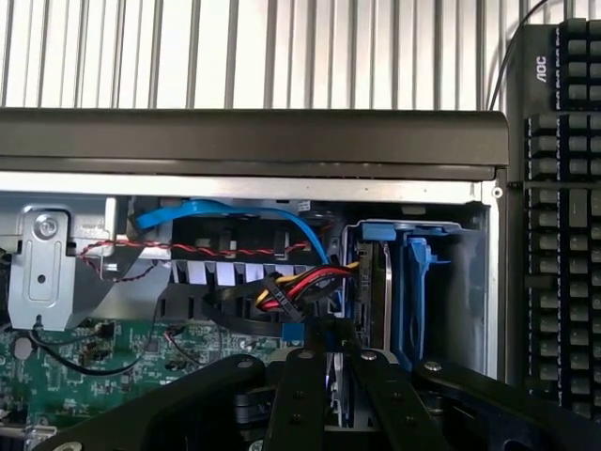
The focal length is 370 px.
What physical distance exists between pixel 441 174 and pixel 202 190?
0.118 m

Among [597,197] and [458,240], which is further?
[597,197]

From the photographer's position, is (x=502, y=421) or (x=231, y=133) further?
(x=231, y=133)

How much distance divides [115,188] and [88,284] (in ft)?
0.408

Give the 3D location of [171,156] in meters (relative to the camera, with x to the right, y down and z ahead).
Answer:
(-0.065, -0.037, 0.187)

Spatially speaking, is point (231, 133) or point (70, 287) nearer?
point (231, 133)

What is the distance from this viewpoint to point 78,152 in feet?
0.628

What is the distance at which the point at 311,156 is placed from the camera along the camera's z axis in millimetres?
181

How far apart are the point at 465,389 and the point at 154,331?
309 millimetres

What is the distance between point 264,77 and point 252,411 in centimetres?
33.8

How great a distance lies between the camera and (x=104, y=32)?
0.385 meters

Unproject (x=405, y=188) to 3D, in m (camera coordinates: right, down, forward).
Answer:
(0.050, -0.020, 0.177)

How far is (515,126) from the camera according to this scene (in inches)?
13.40

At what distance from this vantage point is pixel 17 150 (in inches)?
7.66

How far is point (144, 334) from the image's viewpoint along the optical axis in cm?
34.1

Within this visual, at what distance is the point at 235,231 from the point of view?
250 mm

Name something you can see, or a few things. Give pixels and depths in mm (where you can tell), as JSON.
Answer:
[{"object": "disk", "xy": [374, 282], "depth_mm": 195}, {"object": "flat blue data cable", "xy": [243, 211]}, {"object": "black keyboard", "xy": [563, 208], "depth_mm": 306}, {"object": "blue plastic bracket", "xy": [413, 291], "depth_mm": 218}]

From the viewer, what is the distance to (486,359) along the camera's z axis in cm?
17.5
